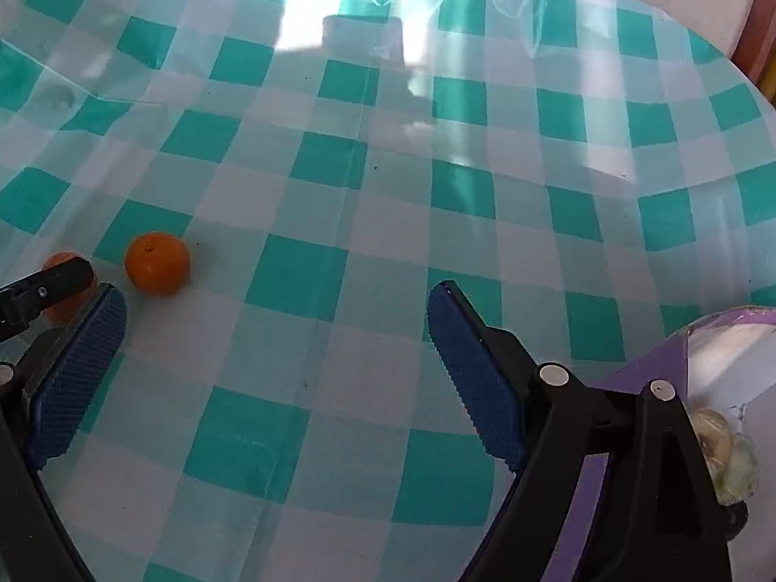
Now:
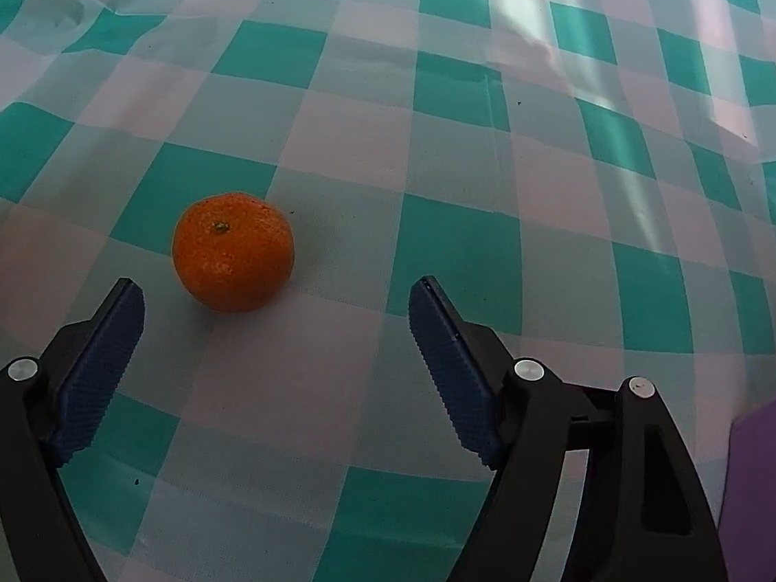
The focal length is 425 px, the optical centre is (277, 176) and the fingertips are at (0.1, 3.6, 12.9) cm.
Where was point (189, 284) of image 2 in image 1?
[133, 280]
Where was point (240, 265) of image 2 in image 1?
[158, 268]
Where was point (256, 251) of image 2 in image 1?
[166, 260]
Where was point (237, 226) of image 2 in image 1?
[157, 248]
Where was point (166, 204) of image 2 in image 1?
[124, 238]
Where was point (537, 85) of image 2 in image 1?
[398, 152]
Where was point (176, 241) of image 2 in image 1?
[126, 257]
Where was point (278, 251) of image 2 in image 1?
[179, 262]
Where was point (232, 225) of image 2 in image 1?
[155, 248]
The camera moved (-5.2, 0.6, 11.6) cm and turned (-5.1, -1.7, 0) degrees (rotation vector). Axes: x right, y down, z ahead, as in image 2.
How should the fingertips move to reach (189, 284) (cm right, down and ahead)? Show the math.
In image 1: (133, 280)
Lens distortion: too large to triangulate
Estimated depth ~ 13.0 cm
Right of the camera = (x - centre x) * depth / focal length = (189 - 277) * 13.0 / 425 = -2.7 cm
Down from the camera = (y - centre y) * depth / focal length = (284 - 176) * 13.0 / 425 = 3.3 cm
From the fingertips = (right, down, depth) - fingertips = (-2.7, 3.3, 13.0) - (0.1, 3.6, 12.9) = (-2.8, -0.3, 0.1) cm
Is that point where the fingertips would close? maybe
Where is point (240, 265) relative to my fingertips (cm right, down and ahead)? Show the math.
In image 1: (158, 268)
Lens distortion: too large to triangulate
Estimated depth ~ 12.5 cm
Right of the camera = (x - centre x) * depth / focal length = (240 - 277) * 12.5 / 425 = -1.1 cm
Down from the camera = (y - centre y) * depth / focal length = (265 - 176) * 12.5 / 425 = 2.6 cm
From the fingertips = (right, down, depth) - fingertips = (-1.1, 2.6, 12.5) - (0.1, 3.6, 12.9) = (-1.2, -1.0, -0.4) cm
Is that point where the fingertips would close? maybe
